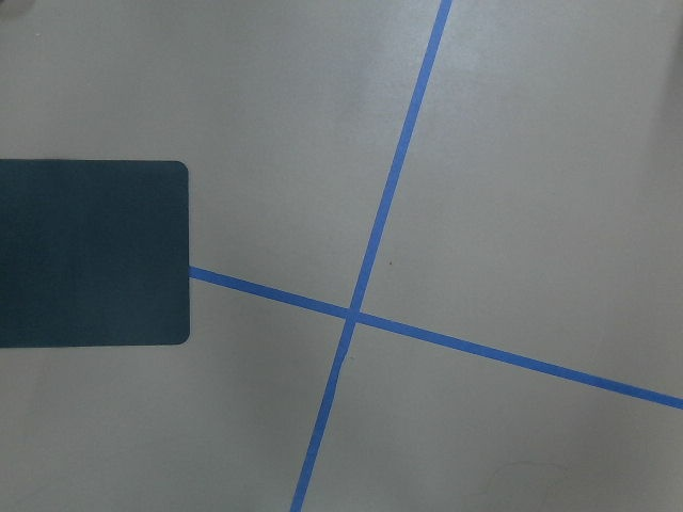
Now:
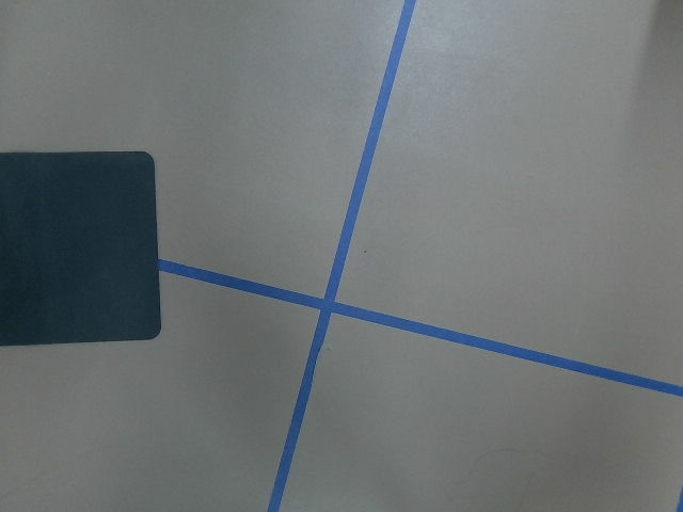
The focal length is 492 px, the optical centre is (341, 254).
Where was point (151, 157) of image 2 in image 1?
[185, 166]
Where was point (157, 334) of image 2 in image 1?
[186, 339]
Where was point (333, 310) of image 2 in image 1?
[358, 320]
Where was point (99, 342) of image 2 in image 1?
[130, 346]
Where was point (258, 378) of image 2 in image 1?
[283, 385]
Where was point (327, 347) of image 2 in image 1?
[351, 356]
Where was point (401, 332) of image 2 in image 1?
[424, 343]
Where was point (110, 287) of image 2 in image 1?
[142, 292]
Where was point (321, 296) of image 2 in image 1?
[347, 305]
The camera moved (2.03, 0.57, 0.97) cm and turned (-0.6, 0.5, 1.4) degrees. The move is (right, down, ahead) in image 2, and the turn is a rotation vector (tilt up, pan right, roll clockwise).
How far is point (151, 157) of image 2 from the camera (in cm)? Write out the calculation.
Match in image 1: (185, 166)
Lens distortion: small
With the camera's turn undone = (185, 166) rotated by (0.6, -0.5, -1.4) degrees = (178, 164)
Shift in x = 178 - 151 = 27 px
Pixels from centre = 178 - 341 = -163 px
Depth = (focal length · move right - pixels from centre · move ahead) / shift = (492 · 2.03 - (-163) · 0.97) / 27 = (998.76 - (-158.11)) / 27 = 1156.87 / 27 = 42.8 cm
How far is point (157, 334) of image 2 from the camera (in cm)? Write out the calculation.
Match in image 1: (186, 339)
Lens distortion: small
With the camera's turn undone = (186, 339) rotated by (0.6, -0.5, -1.4) degrees = (184, 338)
Shift in x = 184 - 157 = 27 px
Pixels from centre = 184 - 341 = -157 px
Depth = (focal length · move right - pixels from centre · move ahead) / shift = (492 · 2.03 - (-157) · 0.97) / 27 = (998.76 - (-152.29)) / 27 = 1151.05 / 27 = 42.6 cm
